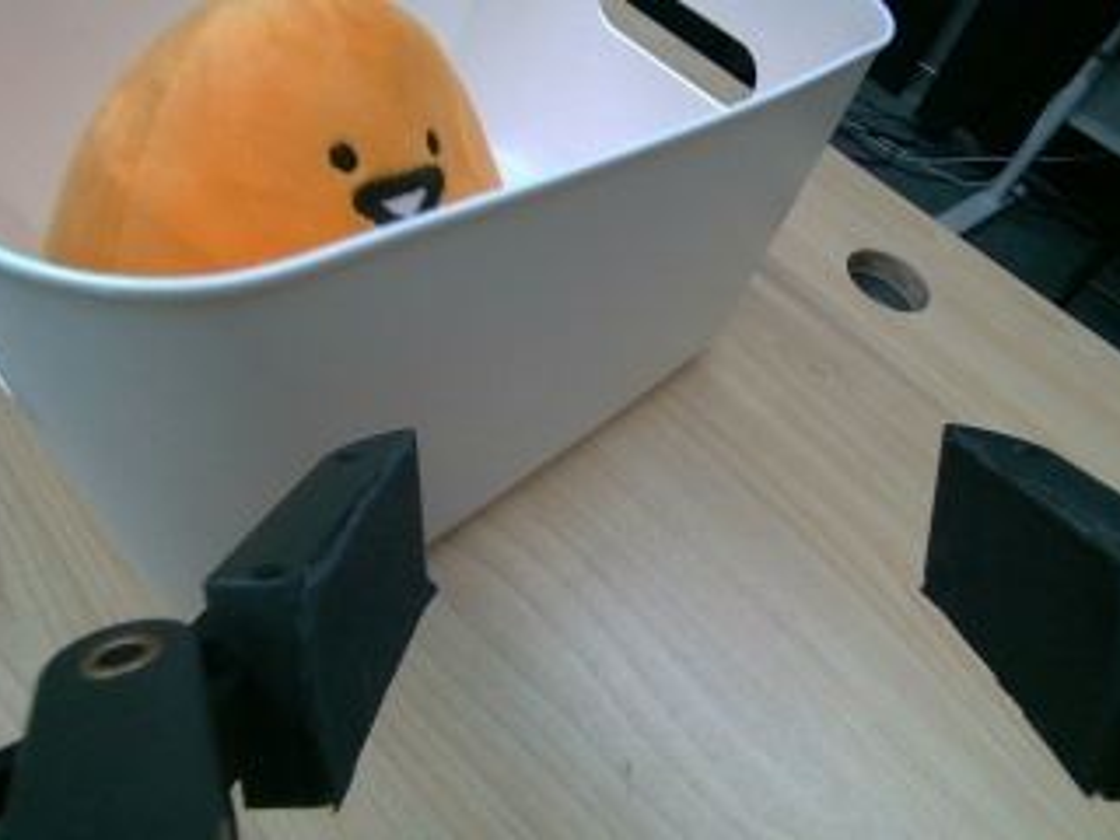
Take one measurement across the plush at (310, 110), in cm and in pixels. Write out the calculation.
Actual size ≈ 8.9 cm
Edge pixels: (63, 187), (454, 66)
Size in the image = √((454 - 63)² + (187 - 66)²) = 409 px
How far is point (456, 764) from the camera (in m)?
0.213
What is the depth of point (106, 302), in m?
0.101
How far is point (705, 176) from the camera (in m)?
0.186
